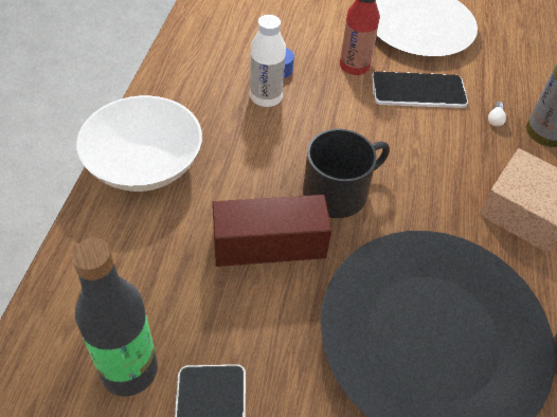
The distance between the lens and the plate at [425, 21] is 109.6 cm.
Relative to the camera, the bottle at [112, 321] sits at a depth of 57.2 cm.
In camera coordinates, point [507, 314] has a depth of 75.4 cm.
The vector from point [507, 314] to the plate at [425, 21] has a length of 57.1 cm.
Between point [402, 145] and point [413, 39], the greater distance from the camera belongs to point [413, 39].
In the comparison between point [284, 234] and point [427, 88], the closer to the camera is point [284, 234].
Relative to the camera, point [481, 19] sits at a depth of 111.5 cm.
